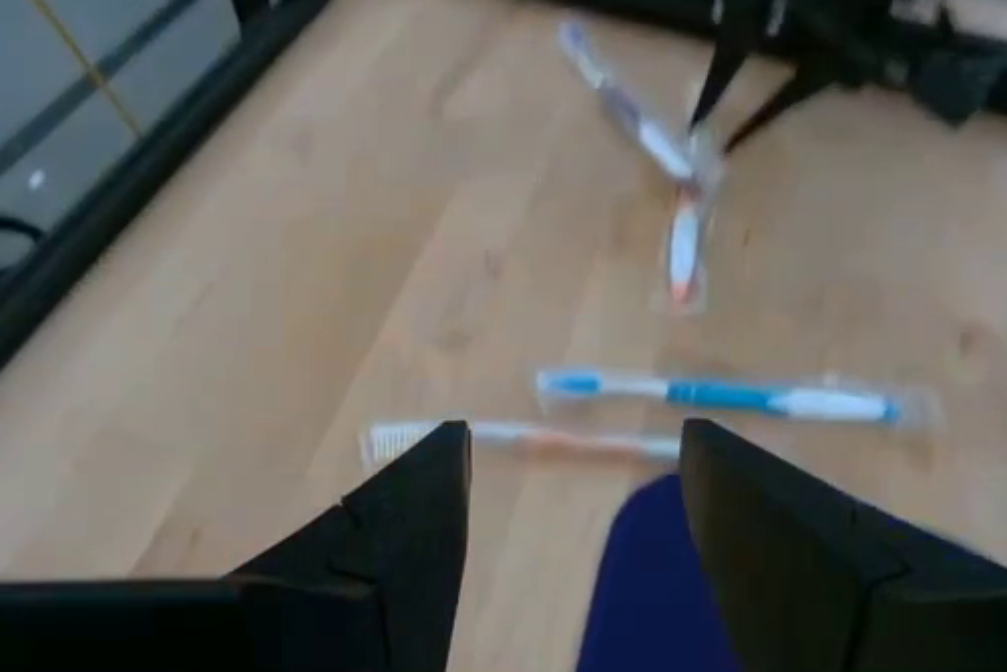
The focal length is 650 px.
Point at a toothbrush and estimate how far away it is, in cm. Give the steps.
Location: (784, 401)
Opposite edges: (537, 383), (904, 408)
Size in the image = √((904 - 537)² + (408 - 383)²) = 368 px
Real size ≈ 18.6 cm
Distance = focal length · real size / size in the image = 650 · 18.6 / 368 = 32.9 cm
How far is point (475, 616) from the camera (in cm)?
26.3
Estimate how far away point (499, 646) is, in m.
0.257
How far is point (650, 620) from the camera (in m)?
0.265
